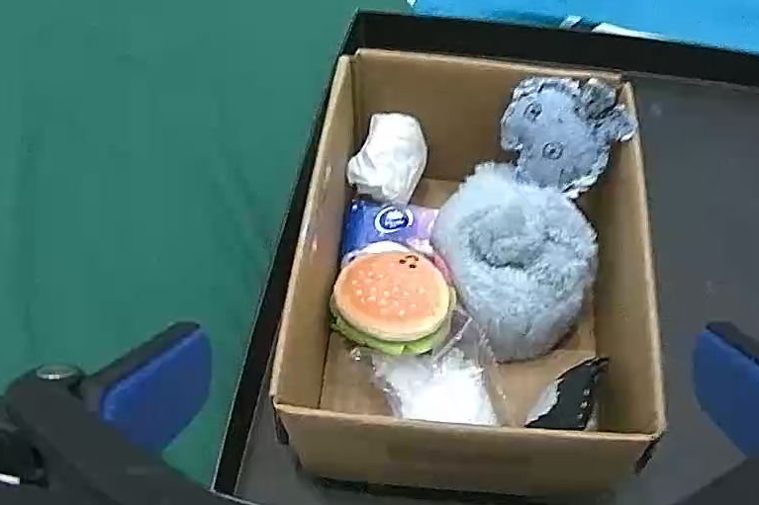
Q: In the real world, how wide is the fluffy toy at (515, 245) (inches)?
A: 3
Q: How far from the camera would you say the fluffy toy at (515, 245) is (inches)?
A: 14
